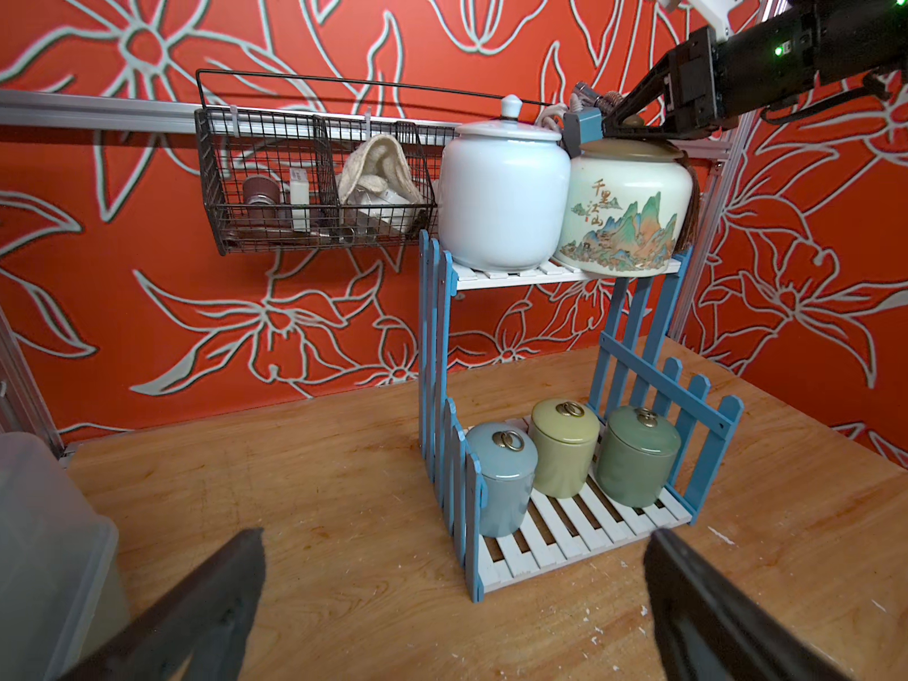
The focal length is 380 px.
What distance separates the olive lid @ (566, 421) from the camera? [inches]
Approx. 17.4 in
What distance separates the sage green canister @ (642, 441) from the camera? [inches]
Approx. 17.0 in
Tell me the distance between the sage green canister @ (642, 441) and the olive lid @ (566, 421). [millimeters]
Approx. 85 mm
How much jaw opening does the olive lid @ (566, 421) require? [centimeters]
Approx. 4.9 cm
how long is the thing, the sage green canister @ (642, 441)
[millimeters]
Approx. 111 mm
